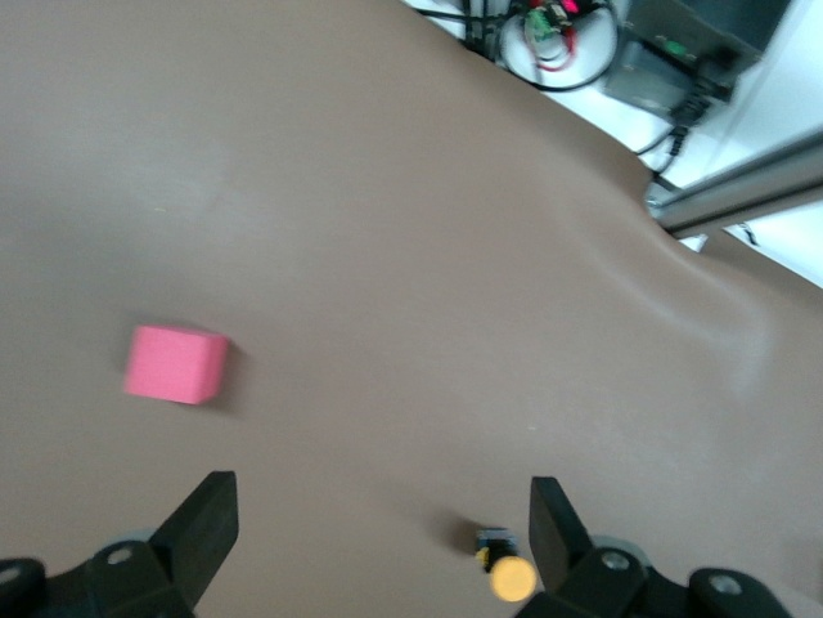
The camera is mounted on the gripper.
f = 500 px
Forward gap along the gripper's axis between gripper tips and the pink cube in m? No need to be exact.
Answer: About 0.26 m.
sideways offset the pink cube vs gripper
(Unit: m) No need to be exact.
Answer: 0.20 m left.
